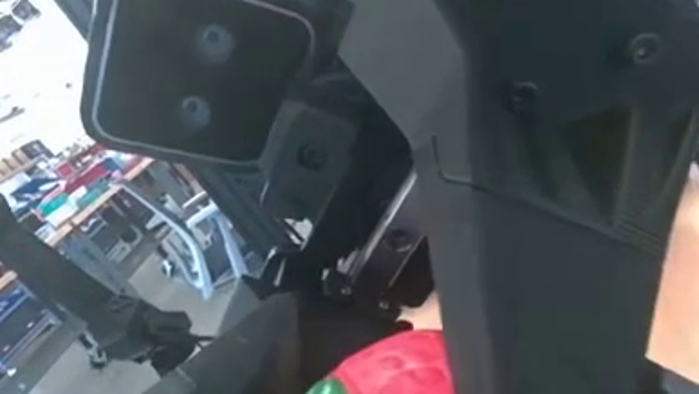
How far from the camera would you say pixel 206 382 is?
0.227 feet

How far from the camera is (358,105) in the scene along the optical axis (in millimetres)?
132

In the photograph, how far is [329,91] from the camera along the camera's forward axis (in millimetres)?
134

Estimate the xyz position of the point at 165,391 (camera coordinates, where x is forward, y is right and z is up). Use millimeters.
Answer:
(67, -21, -23)

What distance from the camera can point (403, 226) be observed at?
13.6 centimetres

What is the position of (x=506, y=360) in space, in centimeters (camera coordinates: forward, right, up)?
(6.4, 1.7, -1.8)

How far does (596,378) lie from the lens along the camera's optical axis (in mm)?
64

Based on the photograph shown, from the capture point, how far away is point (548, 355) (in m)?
0.065

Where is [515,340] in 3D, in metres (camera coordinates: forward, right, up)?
(0.065, 0.019, -0.016)

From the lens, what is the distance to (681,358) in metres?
0.373

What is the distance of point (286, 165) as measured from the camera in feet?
0.457

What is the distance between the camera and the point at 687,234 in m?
0.469
